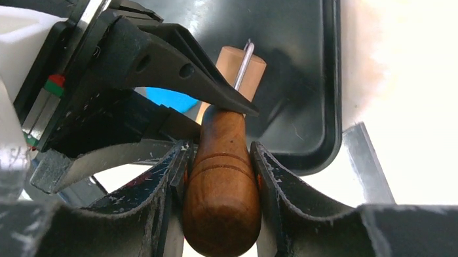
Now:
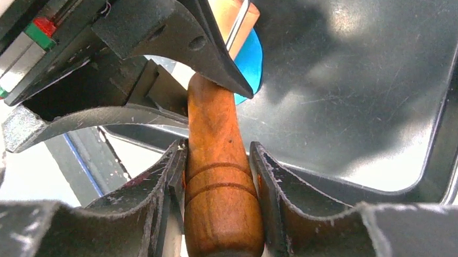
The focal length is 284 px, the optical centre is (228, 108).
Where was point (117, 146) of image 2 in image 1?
[107, 185]
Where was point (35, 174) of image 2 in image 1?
hidden
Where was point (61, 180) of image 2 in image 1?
hidden
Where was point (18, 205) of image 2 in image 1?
on the gripper
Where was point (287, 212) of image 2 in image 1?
on the gripper
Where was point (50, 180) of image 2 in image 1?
hidden
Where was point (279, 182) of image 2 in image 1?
on the gripper
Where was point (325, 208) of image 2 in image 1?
on the gripper
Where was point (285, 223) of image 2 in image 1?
on the gripper
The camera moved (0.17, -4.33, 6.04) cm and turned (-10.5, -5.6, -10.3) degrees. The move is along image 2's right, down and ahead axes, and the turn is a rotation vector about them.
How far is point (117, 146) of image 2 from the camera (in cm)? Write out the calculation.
Same point in image 1: (107, 185)
Lens distortion: small
Corrected for the turn = (107, 185) rotated by (10.5, 5.6, 10.3) degrees = (135, 111)
Disparity in y = 111 - 146 = -35 px
Pixels from centre = 111 - 108 = 3 px
Depth = (focal length * move down - pixels from centre * move ahead) / disparity = (284 * (-4.33) - 3 * 6.04) / (-35) = (-1229.72 - 18.12) / (-35) = -1247.84 / (-35) = 35.7 cm
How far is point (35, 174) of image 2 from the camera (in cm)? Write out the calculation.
Same point in image 1: hidden, so can't triangulate
Depth by eye: about 45.3 cm
